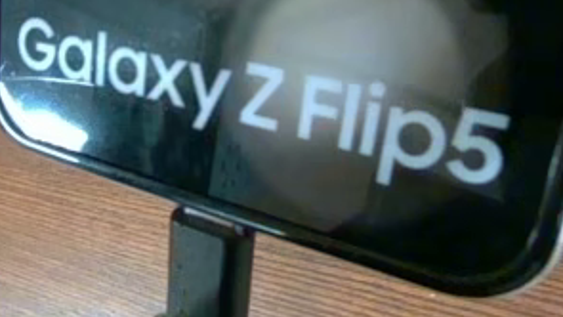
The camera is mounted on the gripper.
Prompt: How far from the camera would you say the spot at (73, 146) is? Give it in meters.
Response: 0.079 m

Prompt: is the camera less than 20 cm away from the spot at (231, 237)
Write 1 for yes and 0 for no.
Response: 1

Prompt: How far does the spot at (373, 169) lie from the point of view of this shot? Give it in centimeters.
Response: 6.3 cm

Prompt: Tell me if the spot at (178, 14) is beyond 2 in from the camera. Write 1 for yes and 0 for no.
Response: 1

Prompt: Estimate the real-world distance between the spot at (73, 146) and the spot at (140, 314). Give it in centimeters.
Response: 17.7 cm

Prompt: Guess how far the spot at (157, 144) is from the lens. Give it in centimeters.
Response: 7.3 cm

